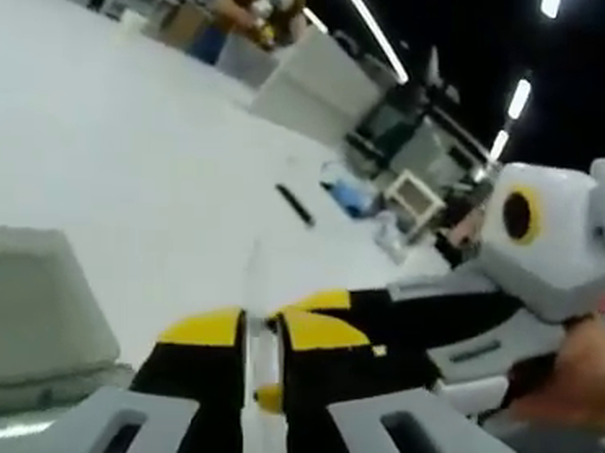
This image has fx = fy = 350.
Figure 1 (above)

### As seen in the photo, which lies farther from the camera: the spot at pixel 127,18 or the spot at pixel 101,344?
spot at pixel 127,18

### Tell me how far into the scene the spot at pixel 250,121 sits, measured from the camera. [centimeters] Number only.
101.7

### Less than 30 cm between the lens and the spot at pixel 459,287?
yes

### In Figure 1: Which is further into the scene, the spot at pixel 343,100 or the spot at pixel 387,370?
spot at pixel 343,100

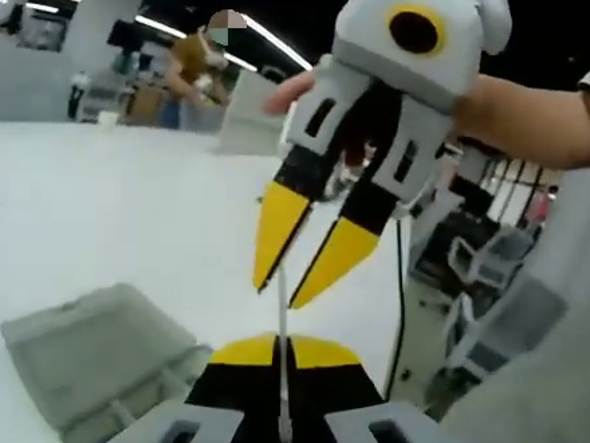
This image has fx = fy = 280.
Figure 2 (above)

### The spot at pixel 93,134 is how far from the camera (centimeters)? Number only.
76.0

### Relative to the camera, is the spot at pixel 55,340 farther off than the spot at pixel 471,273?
no

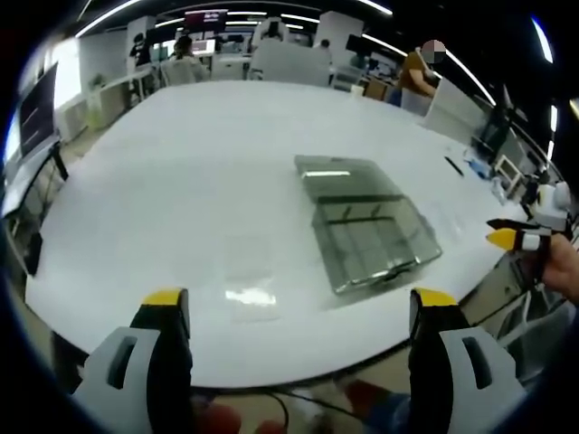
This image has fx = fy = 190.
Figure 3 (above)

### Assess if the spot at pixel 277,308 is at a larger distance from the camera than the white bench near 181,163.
no

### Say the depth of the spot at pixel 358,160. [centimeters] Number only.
36.4

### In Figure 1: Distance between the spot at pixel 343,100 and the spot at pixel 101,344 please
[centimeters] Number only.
141.9

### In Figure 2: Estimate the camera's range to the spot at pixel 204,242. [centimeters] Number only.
48.1

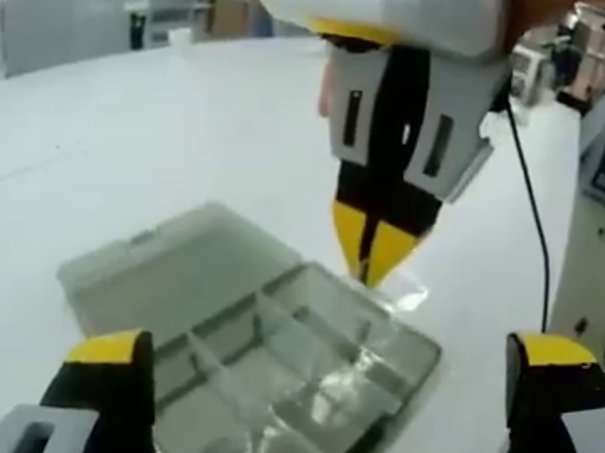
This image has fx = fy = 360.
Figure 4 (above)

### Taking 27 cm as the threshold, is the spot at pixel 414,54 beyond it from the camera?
no

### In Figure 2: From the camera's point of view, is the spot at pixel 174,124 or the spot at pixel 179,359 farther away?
spot at pixel 174,124

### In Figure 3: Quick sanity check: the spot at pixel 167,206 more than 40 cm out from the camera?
no

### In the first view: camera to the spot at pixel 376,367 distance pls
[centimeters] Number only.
7.9

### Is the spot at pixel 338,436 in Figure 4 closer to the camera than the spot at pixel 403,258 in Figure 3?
yes

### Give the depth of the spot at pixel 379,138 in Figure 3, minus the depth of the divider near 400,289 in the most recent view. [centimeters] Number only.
24.0

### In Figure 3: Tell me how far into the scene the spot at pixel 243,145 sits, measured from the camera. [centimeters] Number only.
38.4

